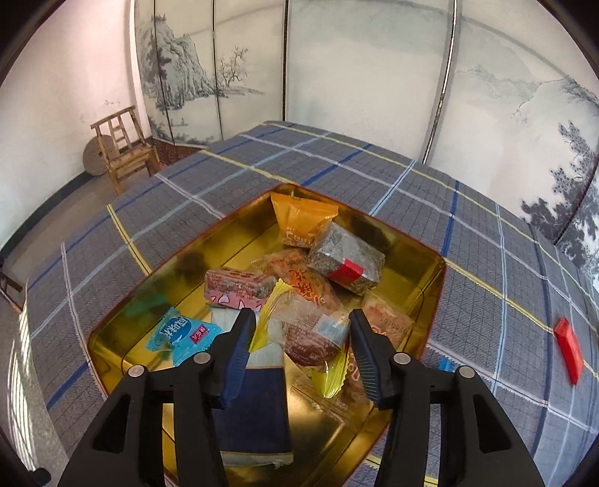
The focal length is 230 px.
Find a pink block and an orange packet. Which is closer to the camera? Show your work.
Pink block: pixel (236, 285), depth ≈ 15.8 cm
Orange packet: pixel (303, 217), depth ≈ 20.8 cm
Comparison: 15.8 < 20.8
Answer: pink block
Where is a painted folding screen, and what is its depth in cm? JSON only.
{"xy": [367, 75], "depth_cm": 47.4}
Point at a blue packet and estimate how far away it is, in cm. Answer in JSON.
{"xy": [184, 333], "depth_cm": 13.6}
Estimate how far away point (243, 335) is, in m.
0.093
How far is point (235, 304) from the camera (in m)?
0.161
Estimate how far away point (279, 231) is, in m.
0.249
